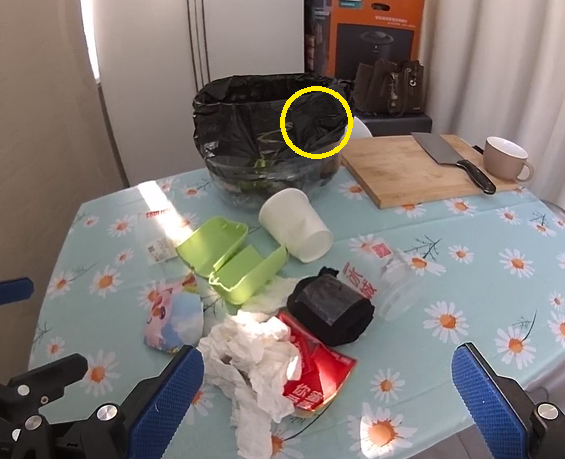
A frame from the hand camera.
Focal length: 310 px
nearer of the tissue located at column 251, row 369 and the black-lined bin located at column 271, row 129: tissue
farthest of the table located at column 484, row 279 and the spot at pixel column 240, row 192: spot at pixel column 240, row 192
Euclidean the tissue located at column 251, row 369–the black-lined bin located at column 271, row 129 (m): 0.283
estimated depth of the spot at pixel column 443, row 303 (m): 0.332
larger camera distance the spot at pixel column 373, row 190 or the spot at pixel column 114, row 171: spot at pixel column 114, row 171
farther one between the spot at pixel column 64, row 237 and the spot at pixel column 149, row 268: spot at pixel column 64, row 237
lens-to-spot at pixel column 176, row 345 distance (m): 0.297
